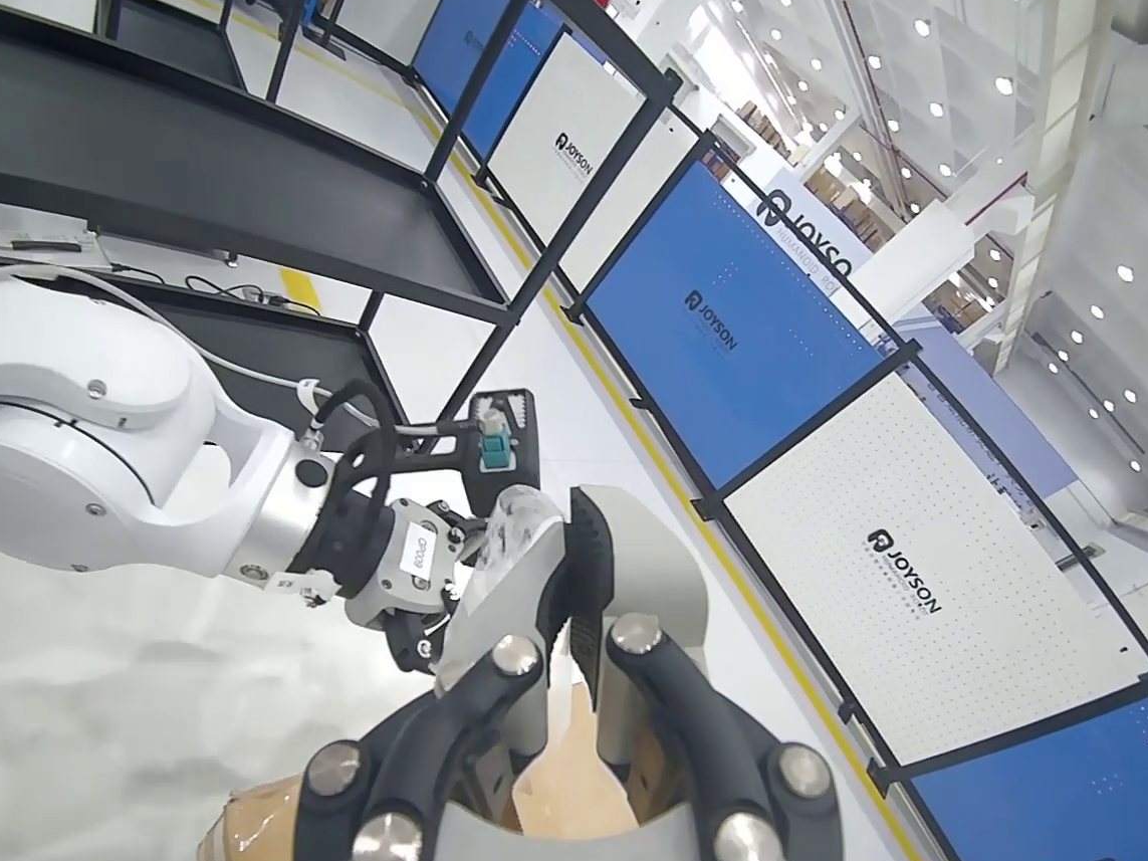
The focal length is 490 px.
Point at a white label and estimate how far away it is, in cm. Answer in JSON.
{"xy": [419, 544], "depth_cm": 28.5}
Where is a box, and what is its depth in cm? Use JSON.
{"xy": [570, 798], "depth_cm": 33.5}
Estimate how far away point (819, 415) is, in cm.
215.6
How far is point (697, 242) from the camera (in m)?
2.426
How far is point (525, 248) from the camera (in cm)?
297.4
